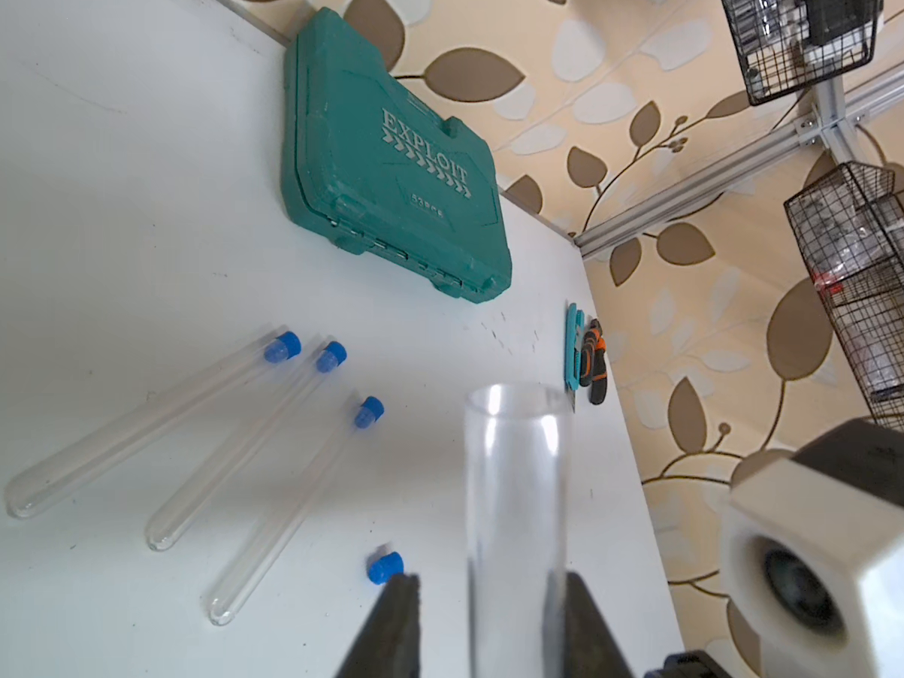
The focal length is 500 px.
> In a depth image where larger numbers mean farther from the camera, which would have the larger value, the blue stopper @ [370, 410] or the tube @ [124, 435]?
the blue stopper
> If a wipe transition reveals the image starting from the right edge, is the gripper revealed before or after the tube?
before
> Pulled directly away from the camera, would the tube lead the way ahead of the blue stopper?
no
> To get the tube more centred, should the arm rotate the camera a bit left?
yes
